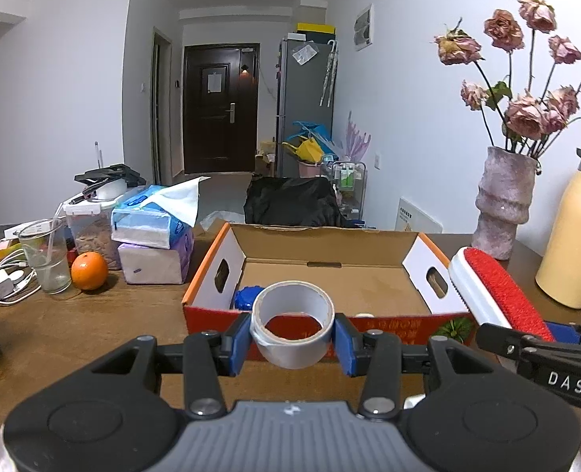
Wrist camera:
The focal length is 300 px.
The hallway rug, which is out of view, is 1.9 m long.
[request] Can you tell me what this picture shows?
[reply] A robot gripper reaches over a wooden table holding a large open box with a decorated rim, tissue boxes, an orange and a vase of dried flowers, with a dark door in the background.
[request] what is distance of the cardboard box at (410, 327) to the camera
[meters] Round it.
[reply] 0.3
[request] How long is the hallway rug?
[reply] 1.9 m
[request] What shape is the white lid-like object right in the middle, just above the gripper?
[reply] It is round, like a disc.
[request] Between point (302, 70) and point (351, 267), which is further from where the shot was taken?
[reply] point (302, 70)
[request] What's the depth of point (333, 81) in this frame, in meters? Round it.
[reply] 2.7
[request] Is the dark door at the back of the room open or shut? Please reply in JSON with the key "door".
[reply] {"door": "shut"}
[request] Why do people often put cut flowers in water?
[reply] Water helps cut flowers stay fresh for longer.
